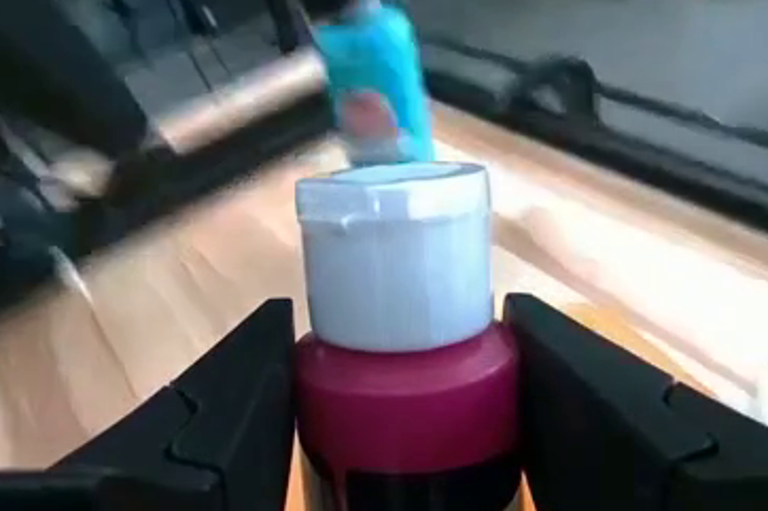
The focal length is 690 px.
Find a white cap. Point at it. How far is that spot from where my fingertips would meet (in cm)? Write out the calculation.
Where the fingertips would meet: pixel (411, 322), depth ≈ 10.9 cm
White cap: pixel (389, 255), depth ≈ 8.8 cm
Ahead = object depth - fingertip depth = 8.8 - 10.9 = -2.1 cm
Right of the fingertips ≈ -0.5 cm
Down from the fingertips ≈ -1.2 cm
Total distance = √(ahead² + right² + down²) = √((-2.1)² + (-0.5)² + (-1.2)²) = 2.5 cm
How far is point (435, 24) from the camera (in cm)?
306.3
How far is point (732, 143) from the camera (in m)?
1.831
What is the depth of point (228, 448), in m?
0.062
